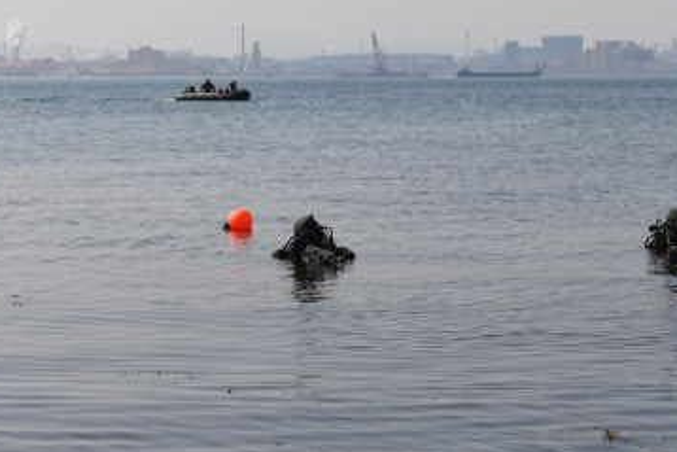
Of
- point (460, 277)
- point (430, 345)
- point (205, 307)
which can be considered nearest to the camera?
point (430, 345)

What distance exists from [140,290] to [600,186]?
23.3 m

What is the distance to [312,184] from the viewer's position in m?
41.2

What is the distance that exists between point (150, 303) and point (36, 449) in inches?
337

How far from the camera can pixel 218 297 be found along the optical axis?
19197 millimetres

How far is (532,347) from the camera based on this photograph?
15186 millimetres

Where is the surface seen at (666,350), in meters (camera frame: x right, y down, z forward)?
(3.78, 1.44, 15.04)

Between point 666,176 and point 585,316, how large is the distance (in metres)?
27.9

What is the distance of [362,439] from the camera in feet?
34.5

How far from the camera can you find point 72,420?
36.2 feet

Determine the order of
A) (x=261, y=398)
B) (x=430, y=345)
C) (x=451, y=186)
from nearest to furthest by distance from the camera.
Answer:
1. (x=261, y=398)
2. (x=430, y=345)
3. (x=451, y=186)

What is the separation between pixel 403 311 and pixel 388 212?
14606mm

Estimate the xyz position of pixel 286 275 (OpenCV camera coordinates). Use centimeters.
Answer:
(-88, 84, 2160)

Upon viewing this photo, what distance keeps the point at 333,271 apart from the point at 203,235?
6.24m

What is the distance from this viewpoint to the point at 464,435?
1066 centimetres

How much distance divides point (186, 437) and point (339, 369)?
3459 millimetres

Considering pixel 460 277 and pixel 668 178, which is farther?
pixel 668 178

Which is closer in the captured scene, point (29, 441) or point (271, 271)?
point (29, 441)

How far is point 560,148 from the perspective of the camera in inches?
2365

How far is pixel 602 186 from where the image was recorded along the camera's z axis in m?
40.2

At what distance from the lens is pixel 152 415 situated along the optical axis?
1130 cm

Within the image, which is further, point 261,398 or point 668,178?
point 668,178

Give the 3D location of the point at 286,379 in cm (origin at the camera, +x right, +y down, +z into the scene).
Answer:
(-54, 158, 1312)
